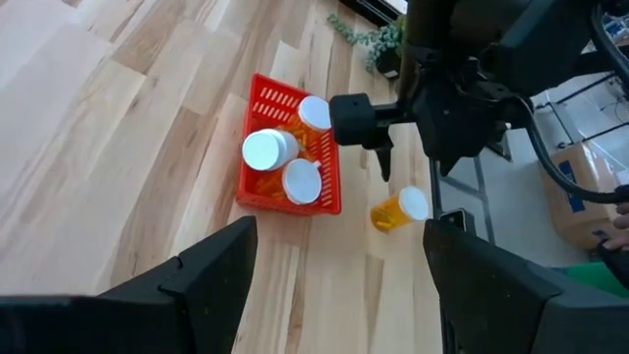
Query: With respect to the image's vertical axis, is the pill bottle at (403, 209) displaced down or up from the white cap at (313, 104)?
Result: down
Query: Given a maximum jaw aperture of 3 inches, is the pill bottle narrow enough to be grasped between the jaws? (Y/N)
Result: Y.
